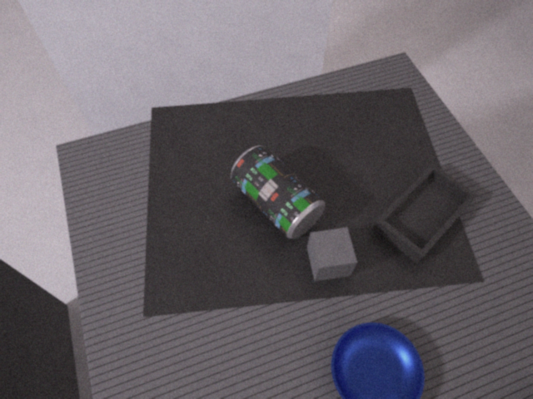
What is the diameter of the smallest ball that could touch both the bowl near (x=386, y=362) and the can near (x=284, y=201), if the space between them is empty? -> 130 mm
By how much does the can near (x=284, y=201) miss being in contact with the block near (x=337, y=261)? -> 16 mm
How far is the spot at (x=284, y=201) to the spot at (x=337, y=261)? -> 97 mm
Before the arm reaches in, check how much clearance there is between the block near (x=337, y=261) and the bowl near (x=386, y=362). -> 65 mm
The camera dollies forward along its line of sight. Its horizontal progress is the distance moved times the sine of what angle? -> 30 deg
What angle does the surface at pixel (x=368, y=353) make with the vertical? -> 90 deg
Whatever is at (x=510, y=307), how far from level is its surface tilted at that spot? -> 0 deg
